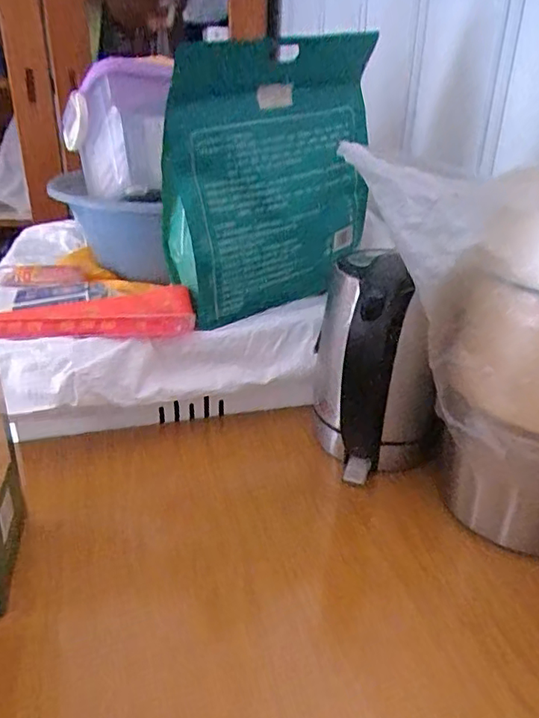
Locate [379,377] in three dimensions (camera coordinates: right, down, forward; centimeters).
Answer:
(10.2, 1.7, 51.4)

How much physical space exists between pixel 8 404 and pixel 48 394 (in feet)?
0.142

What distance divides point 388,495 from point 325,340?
17.5 cm

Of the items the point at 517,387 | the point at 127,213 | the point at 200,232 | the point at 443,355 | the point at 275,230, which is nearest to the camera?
the point at 517,387

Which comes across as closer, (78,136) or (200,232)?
(200,232)

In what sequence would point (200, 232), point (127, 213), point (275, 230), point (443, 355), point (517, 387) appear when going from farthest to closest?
point (127, 213) > point (275, 230) > point (200, 232) > point (443, 355) > point (517, 387)

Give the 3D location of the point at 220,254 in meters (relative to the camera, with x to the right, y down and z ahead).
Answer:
(-0.053, -0.113, 0.602)

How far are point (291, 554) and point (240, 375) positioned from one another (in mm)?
217

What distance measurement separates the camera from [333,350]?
1.893ft

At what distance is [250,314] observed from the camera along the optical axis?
2.175 ft

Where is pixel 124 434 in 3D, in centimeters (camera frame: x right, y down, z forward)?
(-17.2, 8.9, 65.6)

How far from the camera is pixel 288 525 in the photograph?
2.117 ft

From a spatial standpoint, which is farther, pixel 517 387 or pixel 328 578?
pixel 328 578

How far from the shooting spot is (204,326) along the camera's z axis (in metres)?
0.626

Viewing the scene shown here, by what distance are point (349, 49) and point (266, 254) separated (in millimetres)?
239

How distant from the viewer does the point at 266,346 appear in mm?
633

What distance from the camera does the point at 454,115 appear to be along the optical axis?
674 mm

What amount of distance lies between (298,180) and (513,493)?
15.98 inches

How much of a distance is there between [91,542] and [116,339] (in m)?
0.235

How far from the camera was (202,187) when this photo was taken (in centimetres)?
56.4

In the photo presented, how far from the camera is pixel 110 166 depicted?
0.720 metres

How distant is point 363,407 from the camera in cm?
53.2

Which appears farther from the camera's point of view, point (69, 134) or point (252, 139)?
point (69, 134)
